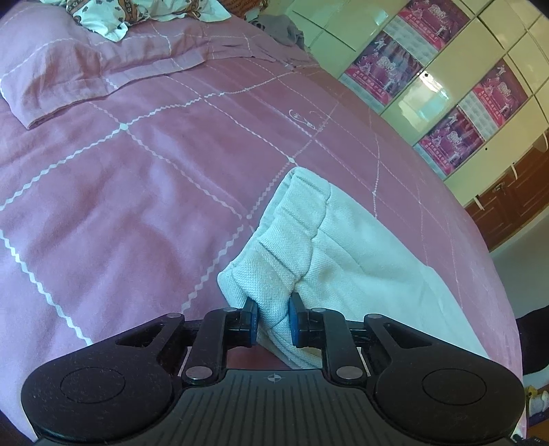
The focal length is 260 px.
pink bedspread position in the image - <137, 205>
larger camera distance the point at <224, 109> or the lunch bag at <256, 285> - Not in view.
